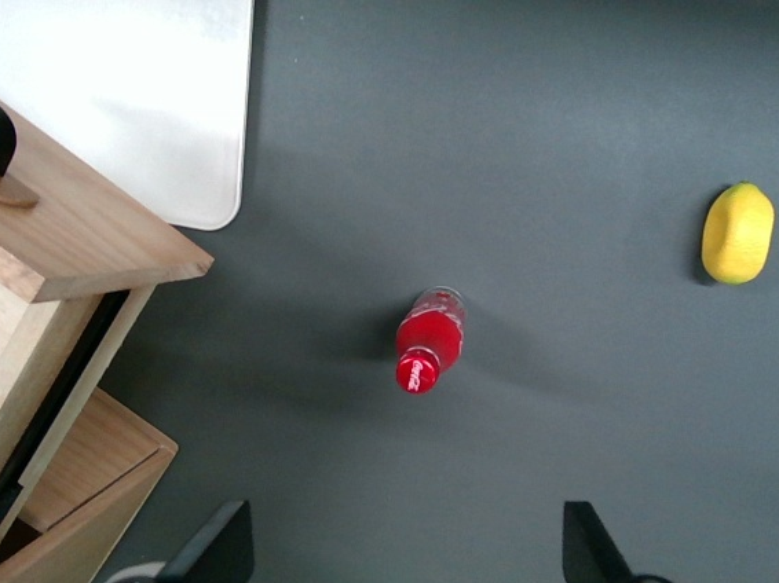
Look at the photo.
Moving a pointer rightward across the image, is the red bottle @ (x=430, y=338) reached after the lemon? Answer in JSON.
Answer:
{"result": "no"}
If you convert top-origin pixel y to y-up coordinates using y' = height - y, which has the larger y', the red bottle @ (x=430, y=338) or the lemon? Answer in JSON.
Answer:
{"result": "the lemon"}
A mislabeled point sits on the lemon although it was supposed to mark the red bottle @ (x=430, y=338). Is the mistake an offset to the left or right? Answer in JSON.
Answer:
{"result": "right"}
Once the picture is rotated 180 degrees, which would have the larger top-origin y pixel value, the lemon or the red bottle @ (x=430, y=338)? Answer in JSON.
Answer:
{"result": "the lemon"}
